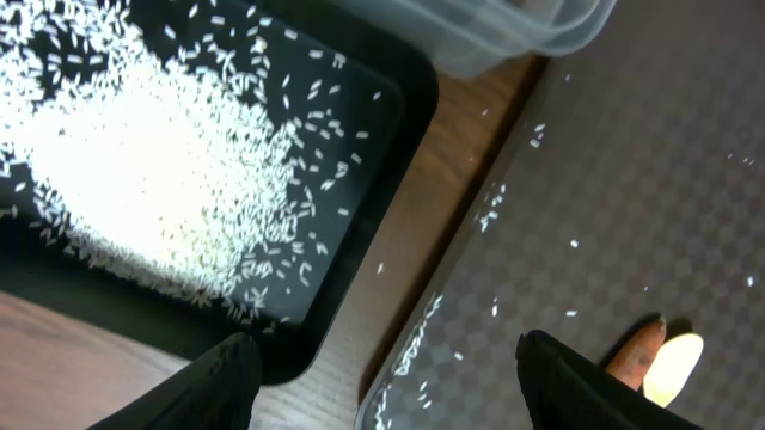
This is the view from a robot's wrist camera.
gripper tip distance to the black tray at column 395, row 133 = 6.1 inches
